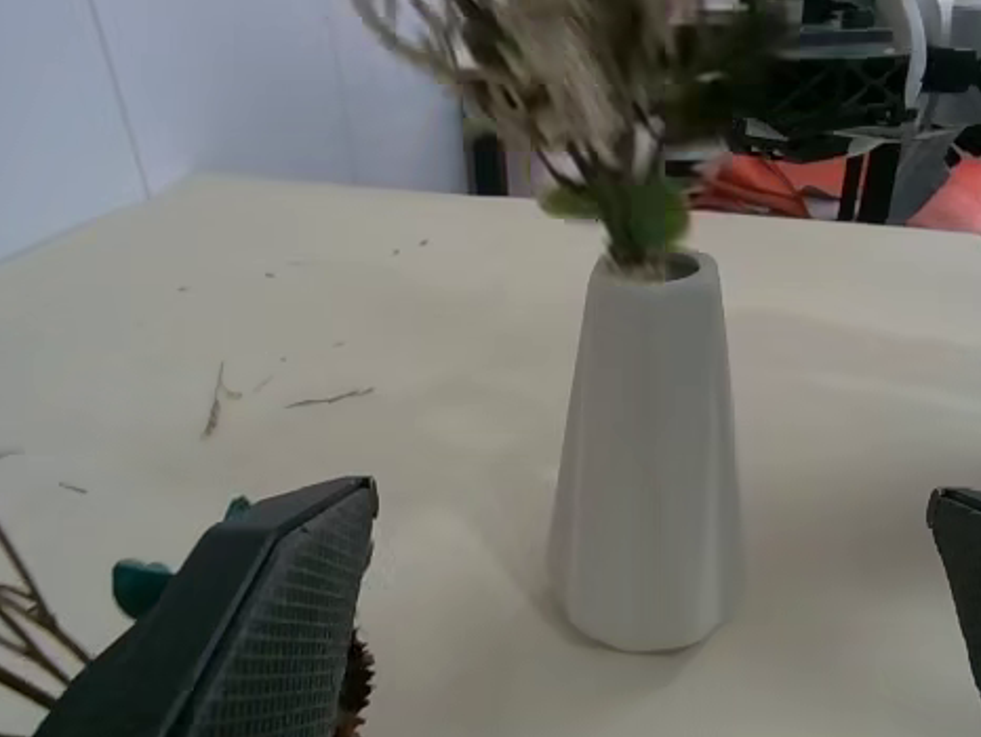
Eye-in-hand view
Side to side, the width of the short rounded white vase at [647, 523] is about 6 cm.
